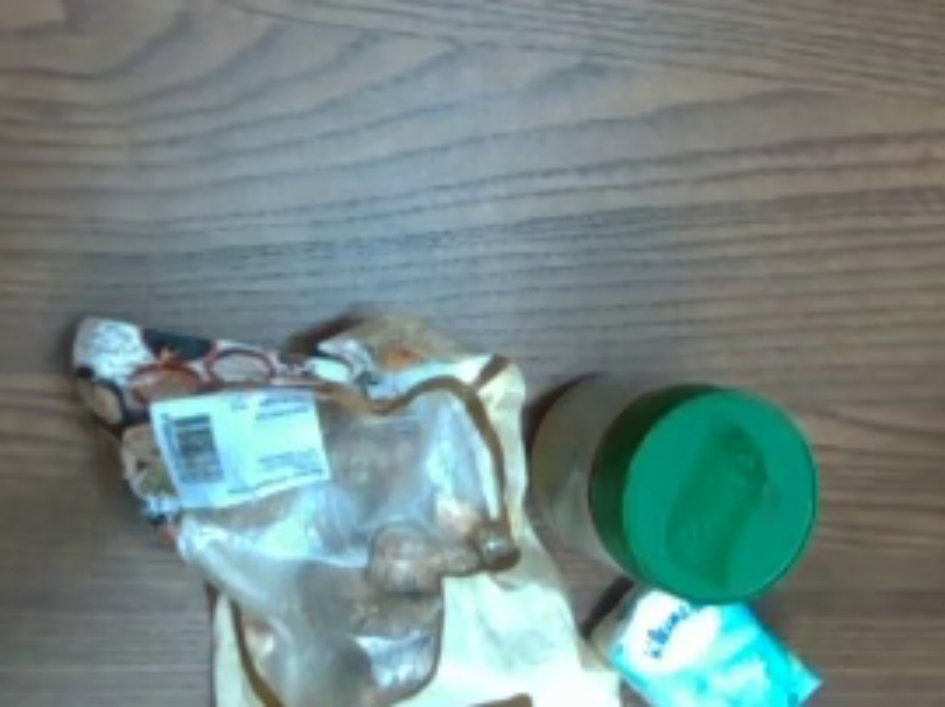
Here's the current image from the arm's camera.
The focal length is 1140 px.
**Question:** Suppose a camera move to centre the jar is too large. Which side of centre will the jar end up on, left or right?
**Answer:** left

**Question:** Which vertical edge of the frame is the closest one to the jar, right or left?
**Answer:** right

